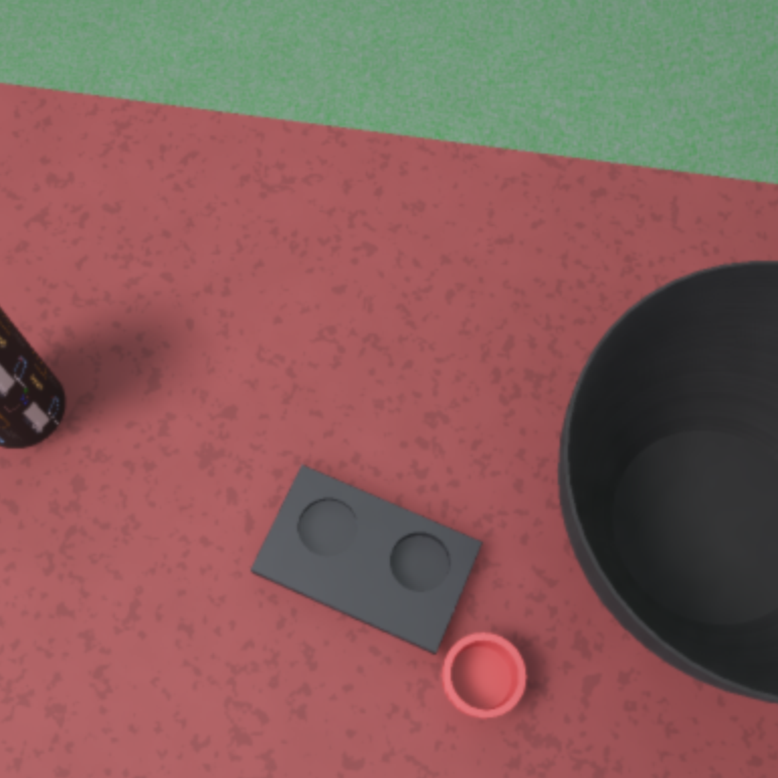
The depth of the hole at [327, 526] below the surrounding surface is 0.2 inches.
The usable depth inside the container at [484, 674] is 0.8 inches.
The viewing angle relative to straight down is 22 deg.
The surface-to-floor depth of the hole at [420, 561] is 0.3 inches.
